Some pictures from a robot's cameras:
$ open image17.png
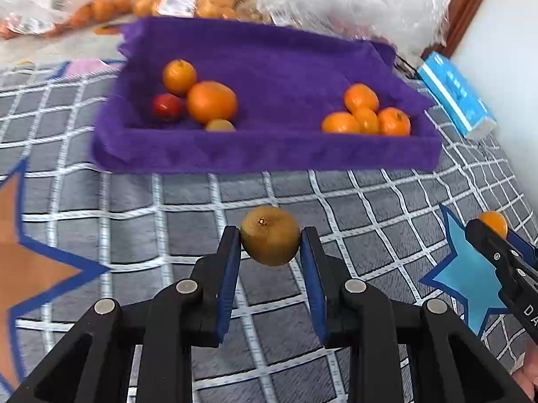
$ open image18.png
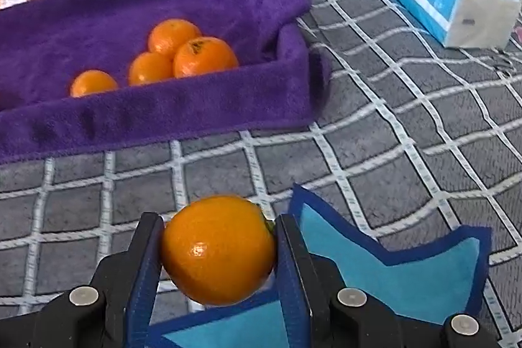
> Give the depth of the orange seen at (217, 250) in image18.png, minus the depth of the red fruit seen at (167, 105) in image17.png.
-11.1 cm.
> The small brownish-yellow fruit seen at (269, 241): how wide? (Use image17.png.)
2.7 cm.
